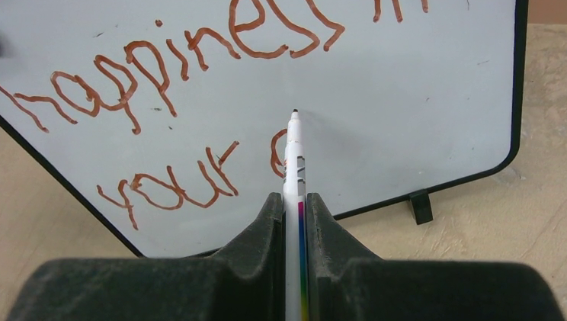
estimated depth of the marker at pixel (294,155): 158 mm
camera depth of the surface at (153,106): 196 mm
the surface at (519,218) camera depth: 242 mm
camera depth of the surface at (488,115): 197 mm
